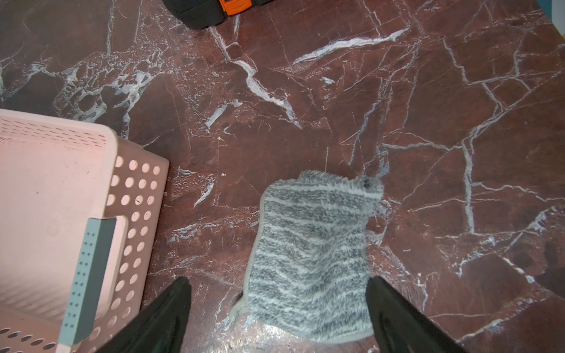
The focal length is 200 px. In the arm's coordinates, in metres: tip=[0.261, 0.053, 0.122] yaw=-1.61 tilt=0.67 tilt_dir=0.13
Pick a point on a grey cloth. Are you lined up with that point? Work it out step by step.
Grey cloth: pixel (312, 245)
Going straight down, the gripper lands at: (291, 255)
Offset right in the image: about 0.019 m
Offset up in the image: about 0.011 m
Image right, in the arm's axes = (cos(yaw), sin(yaw)) = (cos(-1.61), sin(-1.61)) = (-0.039, -0.999)
Image up, in the arm's axes = (-sin(yaw), cos(yaw)) = (0.999, -0.039)
Move = offset right * image right + offset up * image up = 0.019 * (-0.039, -0.999) + 0.011 * (0.999, -0.039) = (0.010, -0.019) m
Goal = tip + move = (0.261, 0.053) + (0.010, -0.019) = (0.271, 0.034) m
Distance to move = sqrt(0.010^2 + (-0.019)^2) = 0.021 m
Lined up (within 0.02 m)? 0.021 >= 0.02, so no
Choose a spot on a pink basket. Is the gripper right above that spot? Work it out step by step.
Pink basket: pixel (135, 213)
Going straight down, the gripper lands at: (291, 255)
Offset right in the image: about -0.144 m
Offset up in the image: about 0.032 m
Image right, in the arm's axes = (cos(yaw), sin(yaw)) = (cos(-1.61), sin(-1.61)) = (-0.039, -0.999)
Image up, in the arm's axes = (-sin(yaw), cos(yaw)) = (0.999, -0.039)
Move = offset right * image right + offset up * image up = -0.144 * (-0.039, -0.999) + 0.032 * (0.999, -0.039) = (0.038, 0.143) m
Goal = tip + move = (0.261, 0.053) + (0.038, 0.143) = (0.299, 0.196) m
Distance to move = sqrt(0.038^2 + 0.143^2) = 0.148 m
Lined up (within 0.02 m)? 0.148 >= 0.02, so no
